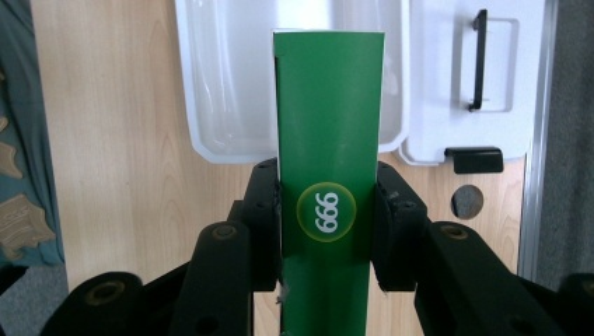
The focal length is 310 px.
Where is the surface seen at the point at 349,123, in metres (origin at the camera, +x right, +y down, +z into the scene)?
(0.015, -0.012, 0.083)

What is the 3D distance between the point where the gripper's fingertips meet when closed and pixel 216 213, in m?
0.29

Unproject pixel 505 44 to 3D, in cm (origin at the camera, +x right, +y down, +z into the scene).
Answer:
(25.0, -14.8, 36.2)

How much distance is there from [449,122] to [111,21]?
0.40 metres

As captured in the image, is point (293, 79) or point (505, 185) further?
point (505, 185)

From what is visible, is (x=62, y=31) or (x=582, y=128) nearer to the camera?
(x=62, y=31)

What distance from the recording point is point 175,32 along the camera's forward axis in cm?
34.1

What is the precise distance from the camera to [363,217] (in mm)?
90

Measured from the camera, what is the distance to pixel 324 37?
0.254ft

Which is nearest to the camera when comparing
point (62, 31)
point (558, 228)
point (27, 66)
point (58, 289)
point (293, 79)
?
point (293, 79)

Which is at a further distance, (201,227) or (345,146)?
(201,227)

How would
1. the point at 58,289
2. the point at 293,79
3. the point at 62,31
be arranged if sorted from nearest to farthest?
the point at 293,79, the point at 62,31, the point at 58,289

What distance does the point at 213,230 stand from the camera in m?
0.07

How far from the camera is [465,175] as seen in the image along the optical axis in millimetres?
407

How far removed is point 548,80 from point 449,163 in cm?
93.4

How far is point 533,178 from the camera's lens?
1059 mm

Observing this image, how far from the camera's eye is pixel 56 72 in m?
0.33

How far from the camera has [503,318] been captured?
0.05 meters

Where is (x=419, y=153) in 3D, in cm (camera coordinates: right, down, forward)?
(14.8, -1.7, 36.6)

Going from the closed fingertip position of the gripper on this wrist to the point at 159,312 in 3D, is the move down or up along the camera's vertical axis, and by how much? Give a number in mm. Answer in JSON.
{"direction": "down", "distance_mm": 24}

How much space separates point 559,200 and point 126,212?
4.436 feet

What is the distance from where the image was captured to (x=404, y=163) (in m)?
0.39

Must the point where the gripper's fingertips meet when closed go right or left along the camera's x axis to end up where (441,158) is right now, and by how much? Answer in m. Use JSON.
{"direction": "right", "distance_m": 0.169}

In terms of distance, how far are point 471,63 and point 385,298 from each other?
321 mm

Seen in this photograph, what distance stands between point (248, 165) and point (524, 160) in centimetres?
37.5

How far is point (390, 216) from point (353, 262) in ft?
0.07

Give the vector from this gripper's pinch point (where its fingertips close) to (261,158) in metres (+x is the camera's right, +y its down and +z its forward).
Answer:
(-0.037, -0.014, 0.131)
